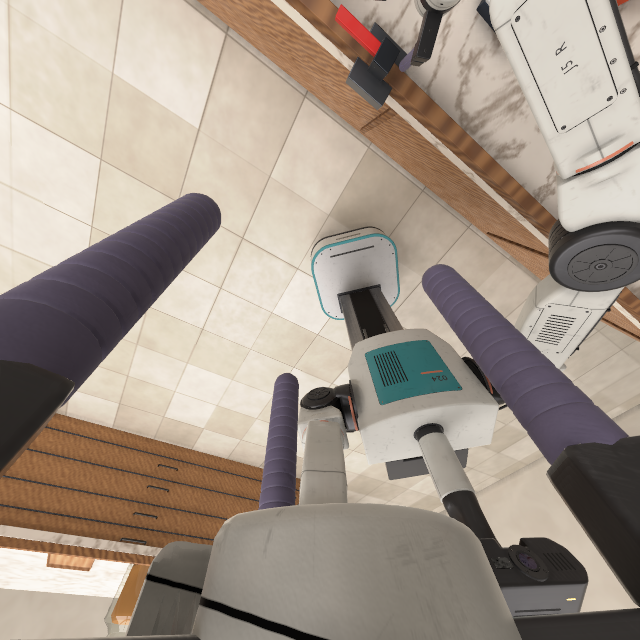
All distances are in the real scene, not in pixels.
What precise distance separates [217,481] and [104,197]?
2720 millimetres

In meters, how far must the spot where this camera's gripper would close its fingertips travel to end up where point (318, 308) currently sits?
1.727

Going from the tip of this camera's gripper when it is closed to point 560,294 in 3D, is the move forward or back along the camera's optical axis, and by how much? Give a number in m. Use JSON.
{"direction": "forward", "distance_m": 0.262}

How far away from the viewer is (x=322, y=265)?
1.421m

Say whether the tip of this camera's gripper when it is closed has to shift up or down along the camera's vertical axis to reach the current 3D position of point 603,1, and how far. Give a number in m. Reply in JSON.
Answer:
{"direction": "up", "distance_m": 0.274}

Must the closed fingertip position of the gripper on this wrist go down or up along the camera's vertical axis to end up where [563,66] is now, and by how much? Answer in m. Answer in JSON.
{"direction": "up", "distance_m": 0.248}

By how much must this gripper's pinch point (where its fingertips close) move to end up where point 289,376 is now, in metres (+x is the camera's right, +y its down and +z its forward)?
(-0.016, 0.049, 0.028)

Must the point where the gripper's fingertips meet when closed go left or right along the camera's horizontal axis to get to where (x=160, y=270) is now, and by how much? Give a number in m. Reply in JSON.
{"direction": "left", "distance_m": 0.035}

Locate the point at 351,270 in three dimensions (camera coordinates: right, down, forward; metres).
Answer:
(0.183, -0.287, 1.443)

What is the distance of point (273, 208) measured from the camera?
1492 millimetres

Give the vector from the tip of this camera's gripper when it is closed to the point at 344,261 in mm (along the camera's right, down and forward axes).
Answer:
(143, -321, 1273)

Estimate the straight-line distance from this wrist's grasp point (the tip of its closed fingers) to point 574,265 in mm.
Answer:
427

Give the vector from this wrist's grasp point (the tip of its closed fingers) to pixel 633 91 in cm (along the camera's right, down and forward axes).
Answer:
(31.5, -21.5, 10.6)

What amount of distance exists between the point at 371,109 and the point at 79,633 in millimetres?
6391

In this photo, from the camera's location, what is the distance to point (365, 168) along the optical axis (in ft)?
4.592

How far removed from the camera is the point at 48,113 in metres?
1.230

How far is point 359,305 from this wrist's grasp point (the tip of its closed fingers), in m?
1.241

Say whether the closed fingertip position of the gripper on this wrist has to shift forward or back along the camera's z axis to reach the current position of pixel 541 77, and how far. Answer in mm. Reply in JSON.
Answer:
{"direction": "forward", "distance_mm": 125}

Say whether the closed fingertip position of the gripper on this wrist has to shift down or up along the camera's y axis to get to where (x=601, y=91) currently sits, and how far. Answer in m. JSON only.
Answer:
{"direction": "up", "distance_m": 0.222}

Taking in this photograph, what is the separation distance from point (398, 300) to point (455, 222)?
2.006ft
